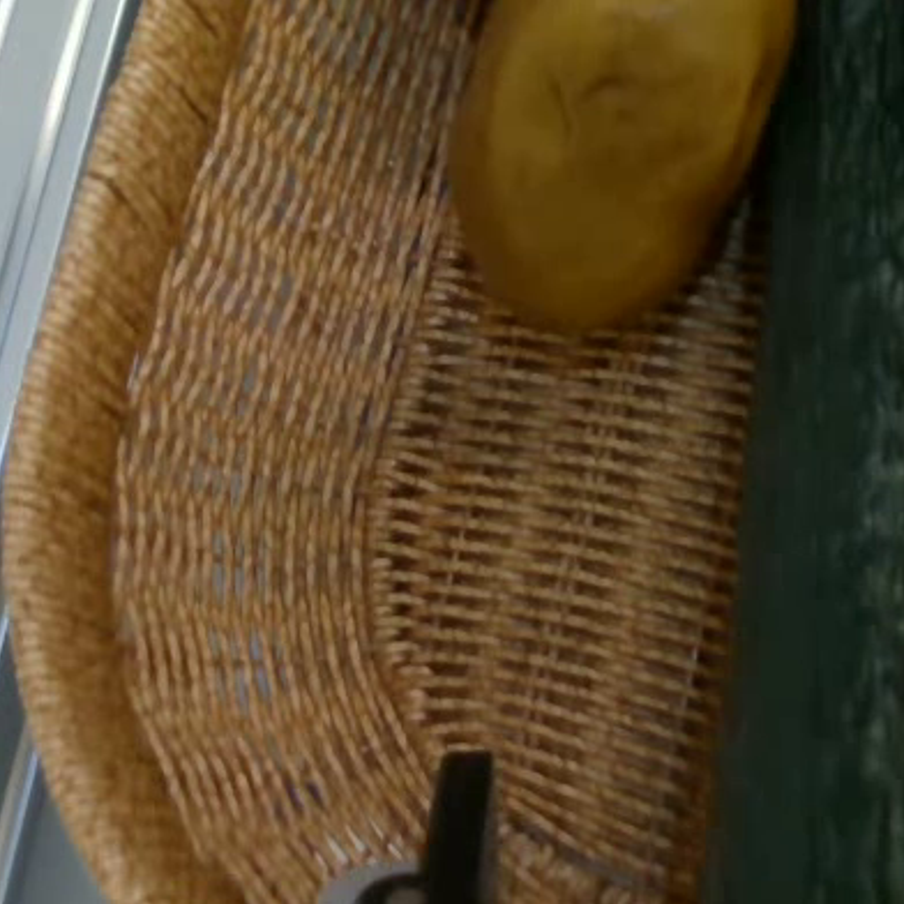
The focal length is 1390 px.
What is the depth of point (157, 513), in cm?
29.3
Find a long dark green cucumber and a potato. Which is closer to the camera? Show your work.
Long dark green cucumber: pixel (852, 573), depth: about 22.2 cm
Potato: pixel (609, 144), depth: about 26.3 cm
Comparison: 22.2 < 26.3
Answer: long dark green cucumber
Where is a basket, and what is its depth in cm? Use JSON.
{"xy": [264, 596], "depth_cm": 30.9}
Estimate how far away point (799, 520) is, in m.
0.231
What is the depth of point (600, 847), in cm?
28.7
